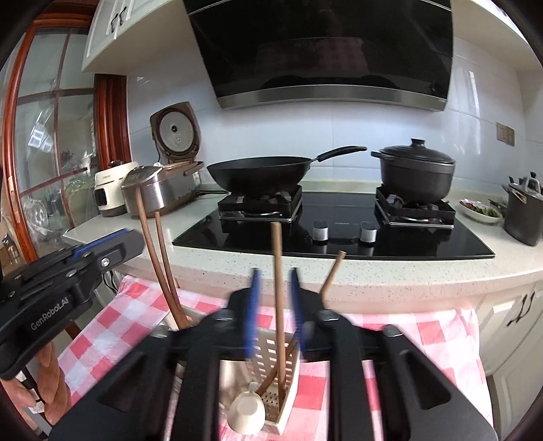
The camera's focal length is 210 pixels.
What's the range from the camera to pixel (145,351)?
About 5.3 cm.
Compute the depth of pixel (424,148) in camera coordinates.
About 42.2 cm.
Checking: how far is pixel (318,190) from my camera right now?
About 80.3 cm.
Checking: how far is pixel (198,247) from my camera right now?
About 45.2 cm.
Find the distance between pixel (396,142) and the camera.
About 69.3 cm.
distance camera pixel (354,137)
About 73.6 cm.
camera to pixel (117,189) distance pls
About 73.3 cm.
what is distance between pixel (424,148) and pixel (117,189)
About 113.4 cm.
